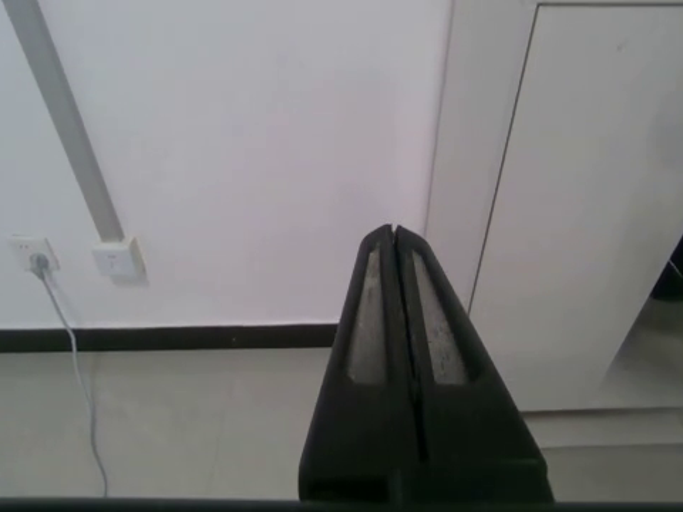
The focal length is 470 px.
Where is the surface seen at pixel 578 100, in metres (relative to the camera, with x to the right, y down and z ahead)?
(0.198, -0.130, 0.382)

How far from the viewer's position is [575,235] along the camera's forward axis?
472 mm

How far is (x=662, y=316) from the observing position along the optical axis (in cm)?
80.2

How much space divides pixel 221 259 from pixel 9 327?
42.9 centimetres

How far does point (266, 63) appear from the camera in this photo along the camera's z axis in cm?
59.7

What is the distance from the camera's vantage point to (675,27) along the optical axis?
1.153 feet

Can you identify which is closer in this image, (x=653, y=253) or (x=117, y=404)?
(x=653, y=253)

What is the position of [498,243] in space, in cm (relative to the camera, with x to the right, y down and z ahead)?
(16.1, -1.2, 47.1)

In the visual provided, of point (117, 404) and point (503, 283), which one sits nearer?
point (503, 283)

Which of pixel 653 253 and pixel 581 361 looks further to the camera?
pixel 581 361

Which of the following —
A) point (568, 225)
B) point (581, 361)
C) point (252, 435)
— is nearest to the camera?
point (568, 225)

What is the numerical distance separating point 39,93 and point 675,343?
103.5cm

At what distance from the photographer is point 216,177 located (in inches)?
26.96

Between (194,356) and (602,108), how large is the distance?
2.523 ft

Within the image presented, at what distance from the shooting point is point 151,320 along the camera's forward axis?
850mm

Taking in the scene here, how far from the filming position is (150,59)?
58.9 cm

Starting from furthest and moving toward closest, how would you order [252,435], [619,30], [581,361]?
[252,435] → [581,361] → [619,30]

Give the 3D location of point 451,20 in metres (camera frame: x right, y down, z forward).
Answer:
(0.130, -0.278, 0.546)

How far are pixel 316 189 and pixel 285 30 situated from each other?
0.22 meters

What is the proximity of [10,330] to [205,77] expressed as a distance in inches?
23.97

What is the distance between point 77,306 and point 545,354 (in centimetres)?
76.9

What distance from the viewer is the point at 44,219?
0.72 meters

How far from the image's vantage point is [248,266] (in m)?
0.79
